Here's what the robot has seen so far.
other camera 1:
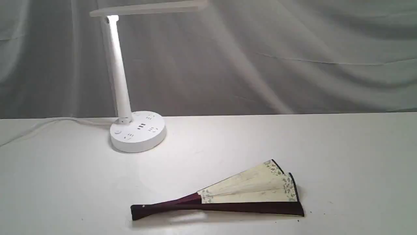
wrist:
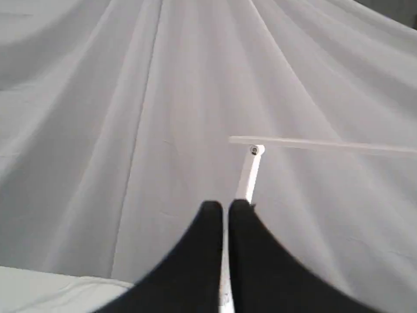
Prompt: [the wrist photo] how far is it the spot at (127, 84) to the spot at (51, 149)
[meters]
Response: 0.34

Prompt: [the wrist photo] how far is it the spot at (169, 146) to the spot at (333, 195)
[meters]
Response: 0.58

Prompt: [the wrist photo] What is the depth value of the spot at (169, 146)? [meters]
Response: 1.34

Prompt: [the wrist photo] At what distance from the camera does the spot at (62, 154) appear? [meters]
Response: 1.37

